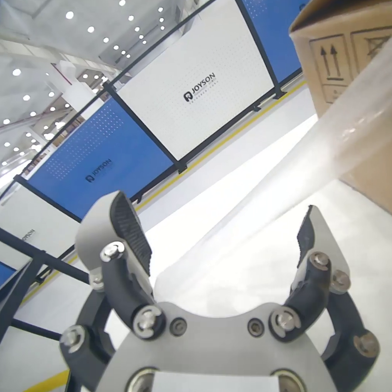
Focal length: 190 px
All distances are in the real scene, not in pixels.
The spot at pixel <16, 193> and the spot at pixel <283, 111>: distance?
Approx. 10.1 feet
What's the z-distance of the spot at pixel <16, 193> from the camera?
Approx. 7.3 feet
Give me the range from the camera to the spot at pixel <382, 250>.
Approx. 0.4 feet
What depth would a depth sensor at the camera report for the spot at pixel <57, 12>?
Approx. 10.6 feet
